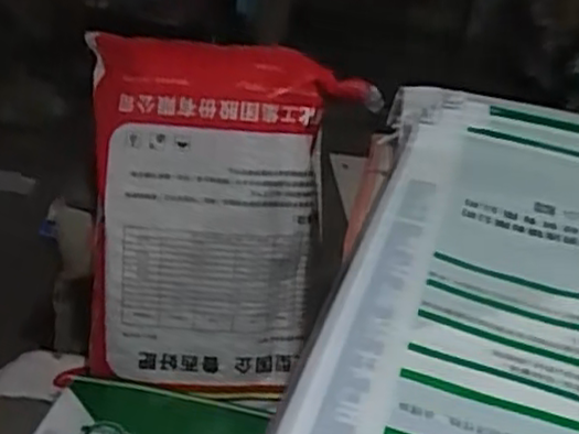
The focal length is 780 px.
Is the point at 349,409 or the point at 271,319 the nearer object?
the point at 349,409

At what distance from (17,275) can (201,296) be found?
2.435ft

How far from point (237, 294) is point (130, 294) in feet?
0.579

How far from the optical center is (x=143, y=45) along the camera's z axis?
1176 millimetres

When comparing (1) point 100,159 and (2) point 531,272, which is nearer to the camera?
(2) point 531,272

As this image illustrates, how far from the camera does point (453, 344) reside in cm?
59.6

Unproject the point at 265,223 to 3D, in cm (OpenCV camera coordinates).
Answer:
(-3.8, 0.9, 120.8)

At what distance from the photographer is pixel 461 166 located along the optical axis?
873 mm

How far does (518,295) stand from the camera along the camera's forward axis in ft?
2.183

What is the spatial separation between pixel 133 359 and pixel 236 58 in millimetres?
521

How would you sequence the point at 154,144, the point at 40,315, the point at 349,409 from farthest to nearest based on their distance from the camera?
the point at 40,315
the point at 154,144
the point at 349,409

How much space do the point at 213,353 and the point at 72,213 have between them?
0.349m

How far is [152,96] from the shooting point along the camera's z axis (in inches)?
47.07

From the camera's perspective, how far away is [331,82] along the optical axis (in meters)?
1.186

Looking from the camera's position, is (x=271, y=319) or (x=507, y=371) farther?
(x=271, y=319)

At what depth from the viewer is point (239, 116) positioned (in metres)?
1.174

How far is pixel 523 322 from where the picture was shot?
638mm

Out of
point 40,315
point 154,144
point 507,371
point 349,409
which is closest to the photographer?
point 349,409

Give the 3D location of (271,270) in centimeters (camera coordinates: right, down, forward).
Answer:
(-2.8, 8.5, 123.7)

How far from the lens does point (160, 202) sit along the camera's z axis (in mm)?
1210

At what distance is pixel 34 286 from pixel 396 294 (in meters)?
1.323

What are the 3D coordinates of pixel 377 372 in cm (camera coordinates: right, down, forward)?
(6.3, 11.2, 55.7)

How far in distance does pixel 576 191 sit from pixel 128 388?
0.772 meters
